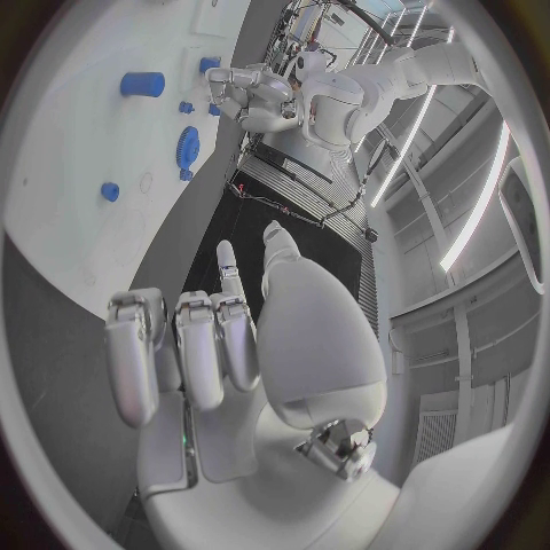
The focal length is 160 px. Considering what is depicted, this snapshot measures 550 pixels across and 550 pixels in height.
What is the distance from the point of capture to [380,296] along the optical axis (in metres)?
1.890

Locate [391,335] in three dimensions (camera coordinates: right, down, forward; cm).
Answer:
(171.0, 67.6, 171.7)

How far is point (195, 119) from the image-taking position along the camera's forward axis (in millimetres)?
199

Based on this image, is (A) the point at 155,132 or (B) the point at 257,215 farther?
(B) the point at 257,215

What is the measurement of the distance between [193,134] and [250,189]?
914 mm

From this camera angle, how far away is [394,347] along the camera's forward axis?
5.386 ft

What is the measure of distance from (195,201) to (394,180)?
4.080 m

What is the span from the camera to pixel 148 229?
19.5 centimetres

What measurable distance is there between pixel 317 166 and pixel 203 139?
558 millimetres

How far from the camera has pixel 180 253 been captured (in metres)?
0.402

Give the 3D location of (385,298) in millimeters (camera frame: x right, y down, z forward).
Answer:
(1727, 277, 1916)

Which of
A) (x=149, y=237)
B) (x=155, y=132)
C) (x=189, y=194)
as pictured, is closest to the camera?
(x=155, y=132)

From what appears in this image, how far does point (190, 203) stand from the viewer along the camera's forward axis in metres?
0.355

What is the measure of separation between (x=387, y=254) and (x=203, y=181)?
2914mm

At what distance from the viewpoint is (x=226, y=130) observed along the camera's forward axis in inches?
14.94

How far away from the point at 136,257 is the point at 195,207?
259mm

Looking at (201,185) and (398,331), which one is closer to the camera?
(201,185)

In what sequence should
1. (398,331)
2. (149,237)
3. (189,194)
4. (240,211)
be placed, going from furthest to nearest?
(398,331), (240,211), (189,194), (149,237)

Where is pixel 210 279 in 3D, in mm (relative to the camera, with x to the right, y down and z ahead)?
(-363, 18, 897)

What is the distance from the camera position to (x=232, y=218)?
3.319 ft

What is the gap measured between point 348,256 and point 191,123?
5.045 feet

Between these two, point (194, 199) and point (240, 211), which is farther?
point (240, 211)

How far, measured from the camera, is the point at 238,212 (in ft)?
3.404
